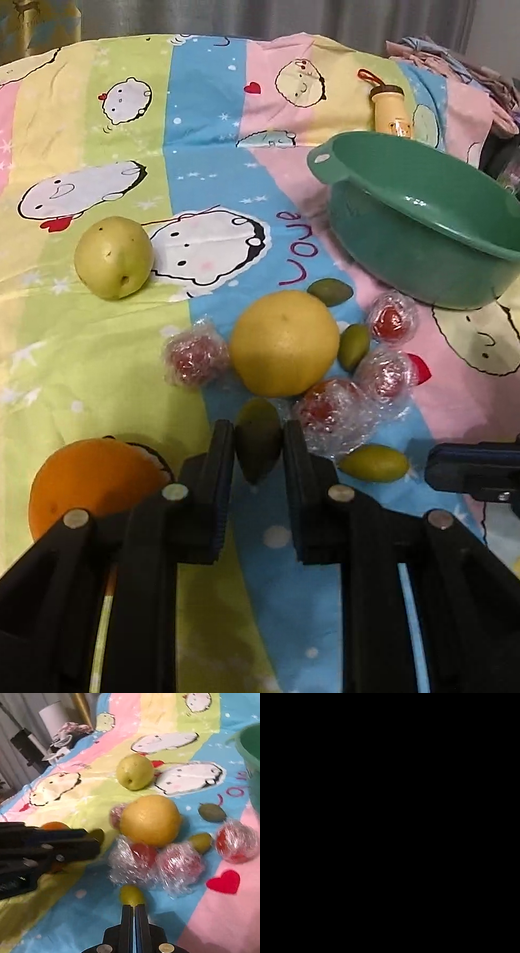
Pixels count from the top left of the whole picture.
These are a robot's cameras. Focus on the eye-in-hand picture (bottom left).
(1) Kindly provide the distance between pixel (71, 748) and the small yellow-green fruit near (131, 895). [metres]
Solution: 0.763 m
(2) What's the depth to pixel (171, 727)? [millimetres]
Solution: 522 mm
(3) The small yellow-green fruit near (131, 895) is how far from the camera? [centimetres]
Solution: 13.9 cm
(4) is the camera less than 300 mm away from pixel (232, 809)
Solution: yes
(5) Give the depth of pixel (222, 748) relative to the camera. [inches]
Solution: 13.2 in
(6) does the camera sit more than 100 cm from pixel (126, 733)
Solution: no
